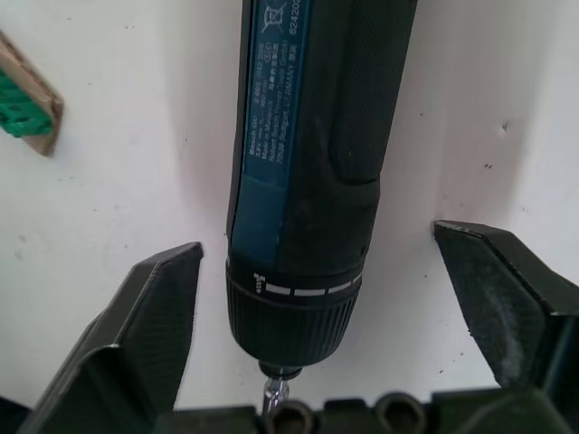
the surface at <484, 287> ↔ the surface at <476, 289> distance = 0.004 m
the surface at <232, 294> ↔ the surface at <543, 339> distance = 0.071 m
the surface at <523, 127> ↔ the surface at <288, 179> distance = 0.066 m
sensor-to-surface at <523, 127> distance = 0.093 m
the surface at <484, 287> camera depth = 0.079 m
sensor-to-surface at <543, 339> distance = 0.062 m
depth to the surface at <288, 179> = 0.081 m
